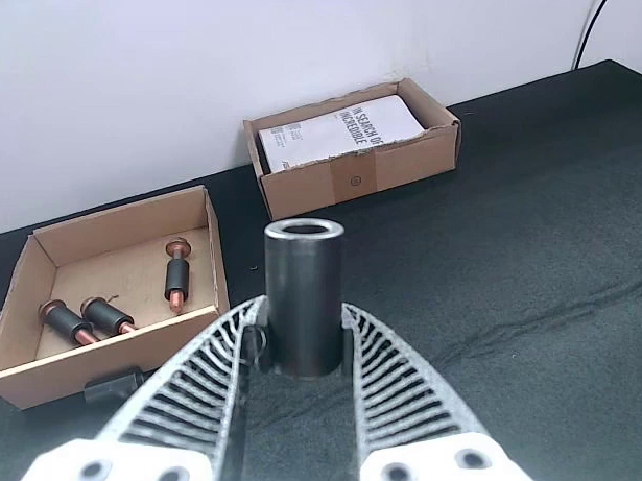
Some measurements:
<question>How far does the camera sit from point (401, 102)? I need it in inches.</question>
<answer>Maybe 19.5 in.</answer>
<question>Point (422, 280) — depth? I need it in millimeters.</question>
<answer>Approximately 358 mm.</answer>
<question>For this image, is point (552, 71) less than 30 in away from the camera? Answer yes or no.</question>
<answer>Yes.</answer>
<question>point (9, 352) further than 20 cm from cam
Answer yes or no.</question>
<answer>Yes.</answer>
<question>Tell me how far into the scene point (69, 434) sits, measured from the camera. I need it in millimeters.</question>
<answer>Around 322 mm.</answer>
